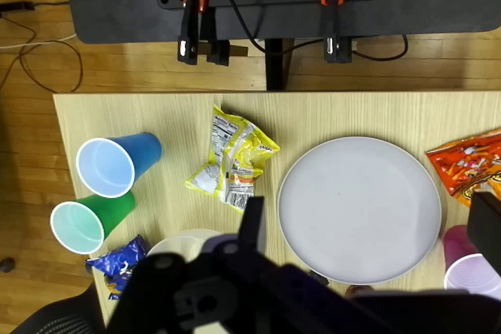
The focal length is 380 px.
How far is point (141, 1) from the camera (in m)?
0.585
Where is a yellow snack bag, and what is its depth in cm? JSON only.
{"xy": [241, 150], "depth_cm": 58.9}
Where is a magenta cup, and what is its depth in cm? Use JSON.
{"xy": [471, 276], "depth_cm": 58.2}
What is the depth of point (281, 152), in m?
0.628
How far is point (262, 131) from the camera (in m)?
0.622
